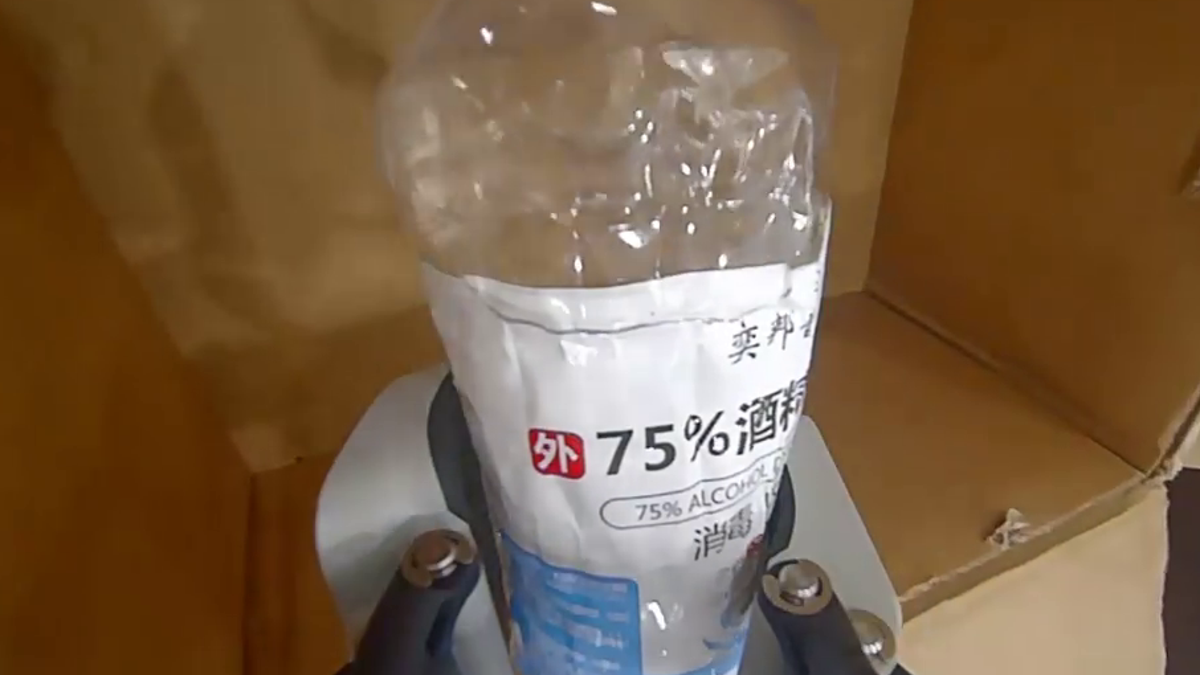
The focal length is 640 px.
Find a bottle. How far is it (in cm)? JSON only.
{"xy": [604, 121], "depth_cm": 6.7}
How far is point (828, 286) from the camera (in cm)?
31.0
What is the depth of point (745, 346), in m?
0.079
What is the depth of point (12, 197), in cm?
13.1
